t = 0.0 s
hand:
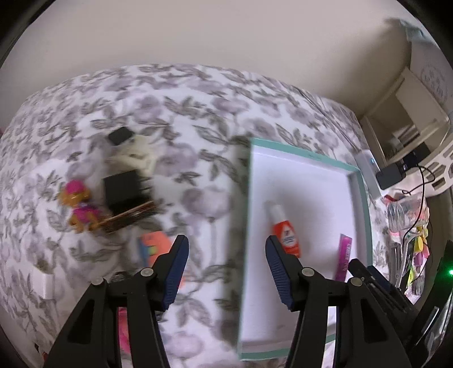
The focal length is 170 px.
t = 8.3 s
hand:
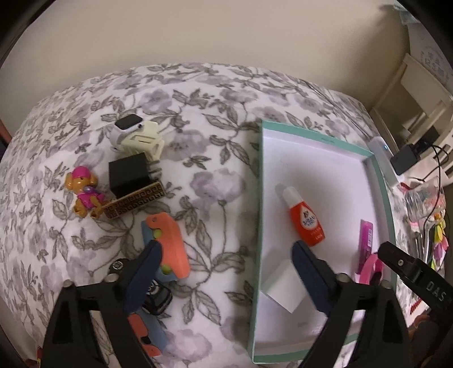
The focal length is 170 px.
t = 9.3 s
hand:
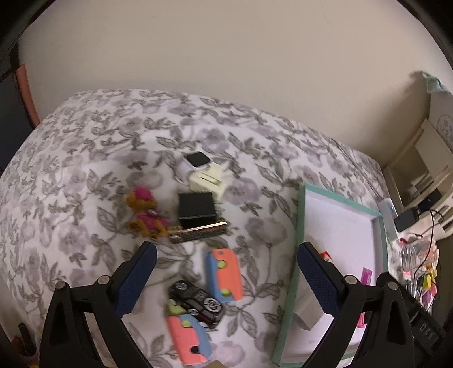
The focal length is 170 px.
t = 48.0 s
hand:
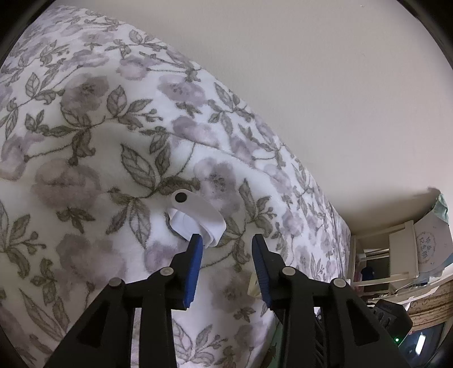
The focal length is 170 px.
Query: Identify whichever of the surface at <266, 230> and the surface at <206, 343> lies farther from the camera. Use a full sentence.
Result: Comparing the surface at <266, 230> with the surface at <206, 343>, the object at greater depth is the surface at <266, 230>.
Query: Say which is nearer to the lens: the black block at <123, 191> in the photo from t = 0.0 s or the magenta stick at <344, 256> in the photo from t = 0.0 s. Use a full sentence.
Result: Of the two, the black block at <123, 191> in the photo from t = 0.0 s and the magenta stick at <344, 256> in the photo from t = 0.0 s, the one nearest the camera is the black block.
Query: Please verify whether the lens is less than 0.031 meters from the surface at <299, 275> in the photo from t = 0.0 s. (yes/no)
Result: No.
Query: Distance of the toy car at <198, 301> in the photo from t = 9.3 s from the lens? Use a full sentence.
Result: The toy car at <198, 301> in the photo from t = 9.3 s lies at roughly 0.163 meters from the camera.
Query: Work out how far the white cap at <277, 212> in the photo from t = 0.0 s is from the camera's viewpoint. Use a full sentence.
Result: The white cap at <277, 212> in the photo from t = 0.0 s lies at roughly 0.217 meters from the camera.
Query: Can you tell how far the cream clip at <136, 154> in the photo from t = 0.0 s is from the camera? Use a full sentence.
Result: The camera sees the cream clip at <136, 154> in the photo from t = 0.0 s at a depth of 0.206 meters.
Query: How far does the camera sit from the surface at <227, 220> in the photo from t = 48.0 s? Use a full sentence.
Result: The camera's distance to the surface at <227, 220> in the photo from t = 48.0 s comes out to 0.202 meters.
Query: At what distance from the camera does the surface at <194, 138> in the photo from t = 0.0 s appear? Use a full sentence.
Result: From the lens, the surface at <194, 138> in the photo from t = 0.0 s is about 0.257 meters away.
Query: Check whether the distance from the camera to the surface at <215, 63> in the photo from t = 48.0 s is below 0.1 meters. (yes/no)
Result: No.
